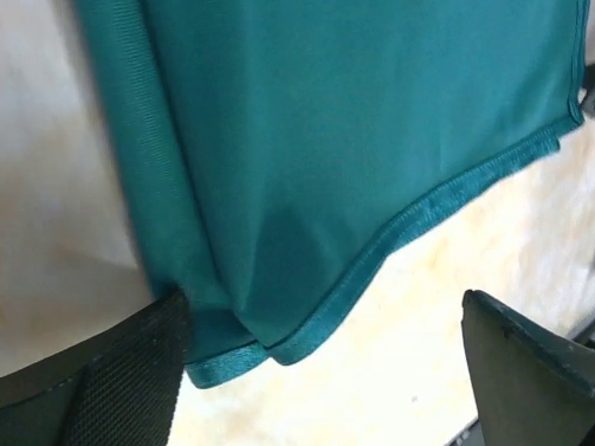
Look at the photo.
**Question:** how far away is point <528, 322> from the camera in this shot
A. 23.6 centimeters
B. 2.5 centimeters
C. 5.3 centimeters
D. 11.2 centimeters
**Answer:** D

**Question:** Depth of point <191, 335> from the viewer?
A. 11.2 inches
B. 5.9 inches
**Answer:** B

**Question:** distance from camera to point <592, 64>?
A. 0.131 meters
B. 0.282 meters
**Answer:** B

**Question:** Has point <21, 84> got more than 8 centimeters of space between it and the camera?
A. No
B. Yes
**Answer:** B

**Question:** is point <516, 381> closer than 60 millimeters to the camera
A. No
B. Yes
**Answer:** A

